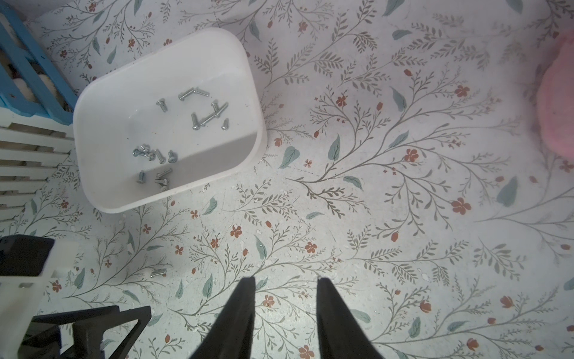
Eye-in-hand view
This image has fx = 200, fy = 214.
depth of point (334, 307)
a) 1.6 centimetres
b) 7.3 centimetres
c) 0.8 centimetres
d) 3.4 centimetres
b
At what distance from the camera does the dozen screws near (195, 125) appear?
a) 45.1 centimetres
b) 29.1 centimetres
b
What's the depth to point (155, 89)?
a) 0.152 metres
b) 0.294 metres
b
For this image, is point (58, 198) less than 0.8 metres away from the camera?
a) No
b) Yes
b
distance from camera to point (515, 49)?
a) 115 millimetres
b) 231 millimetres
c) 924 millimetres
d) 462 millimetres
b
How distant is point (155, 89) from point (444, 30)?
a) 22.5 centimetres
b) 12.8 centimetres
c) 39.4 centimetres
c
